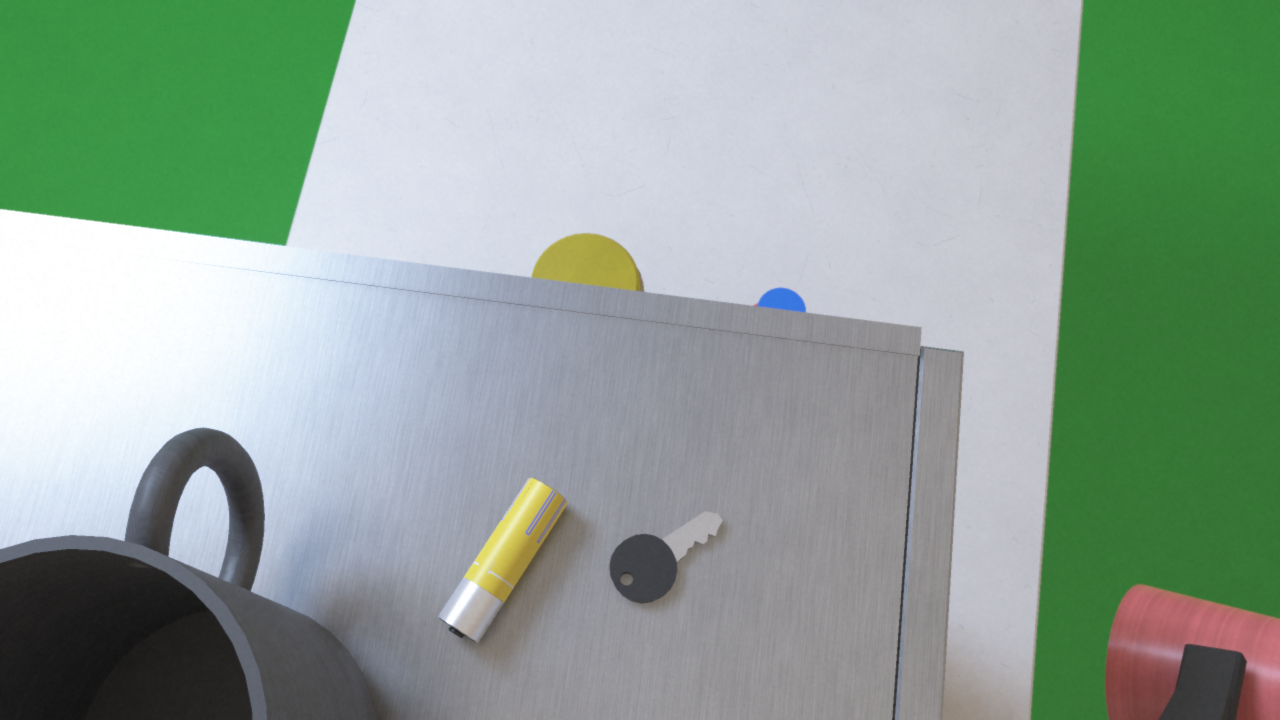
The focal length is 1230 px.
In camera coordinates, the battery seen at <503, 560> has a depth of 0.364 m.
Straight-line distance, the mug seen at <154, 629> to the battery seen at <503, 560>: 0.106 m.
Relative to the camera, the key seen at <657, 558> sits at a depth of 0.375 m.
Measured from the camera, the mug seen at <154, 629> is 0.366 m away.
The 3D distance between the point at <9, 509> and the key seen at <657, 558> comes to 0.203 m.
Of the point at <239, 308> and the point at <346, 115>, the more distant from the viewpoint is the point at <346, 115>.
